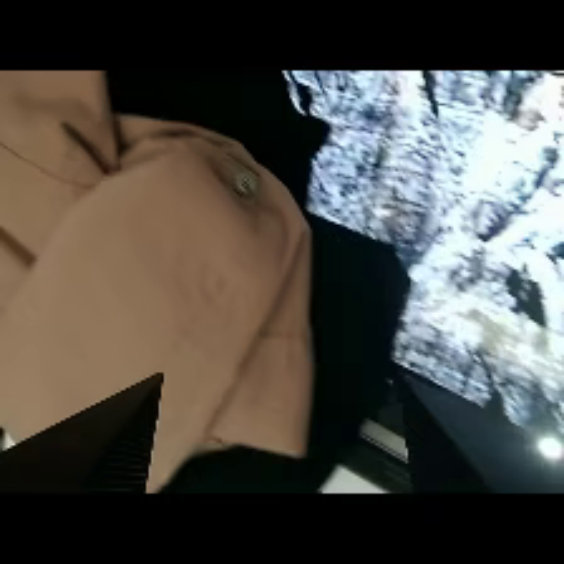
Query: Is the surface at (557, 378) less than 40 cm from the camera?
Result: Yep
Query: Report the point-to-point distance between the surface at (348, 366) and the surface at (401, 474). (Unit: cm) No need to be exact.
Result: 7 cm
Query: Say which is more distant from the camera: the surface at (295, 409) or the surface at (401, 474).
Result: The surface at (401, 474)
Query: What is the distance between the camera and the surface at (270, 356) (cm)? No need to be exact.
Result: 26 cm
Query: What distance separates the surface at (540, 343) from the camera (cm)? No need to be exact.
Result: 25 cm
